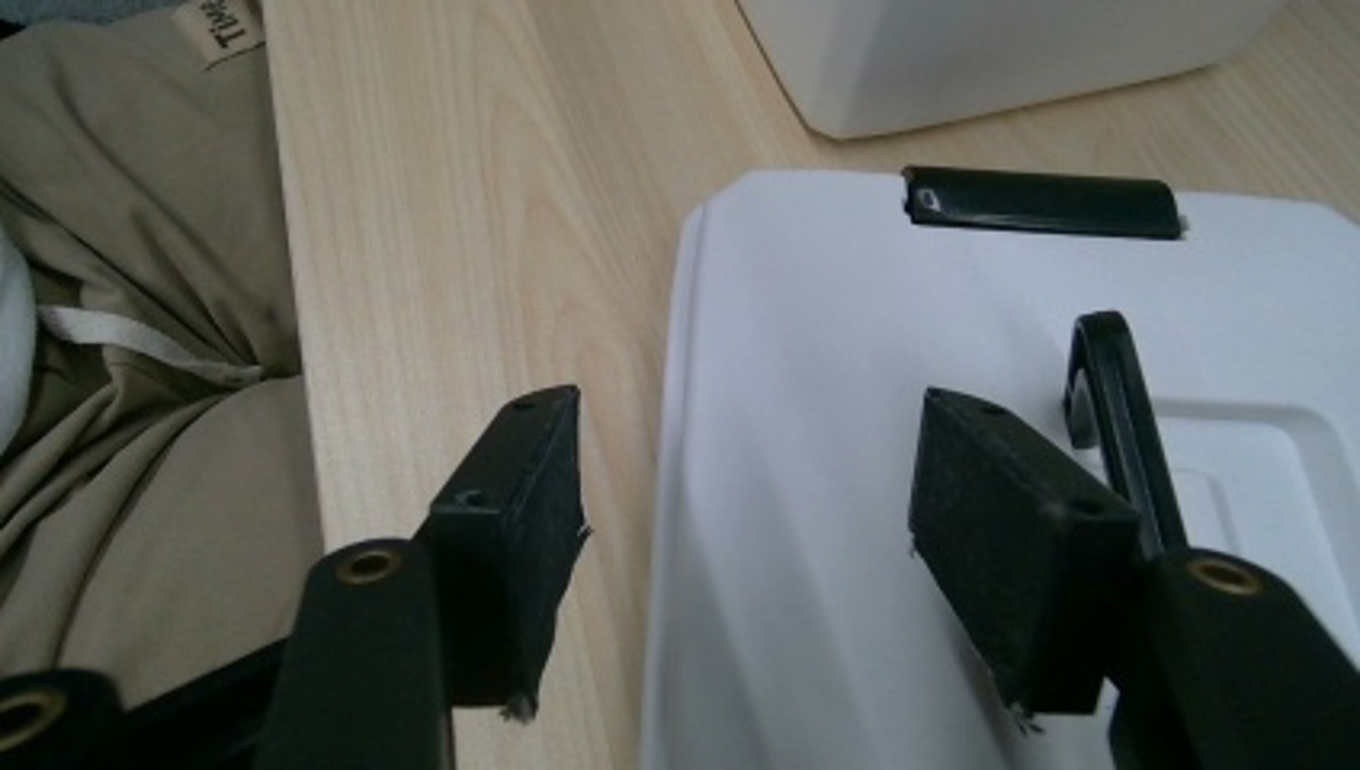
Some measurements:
Report the vector from the camera to the black latch as three numbers in centimetres, with axes x right, y down, z forward. -> (8.9, -4.4, 17.0)
Give me the signed offset of the black handle from the camera along each of the axes x right, y down, z forward, in centimetres. -> (5.8, 0.4, 9.1)
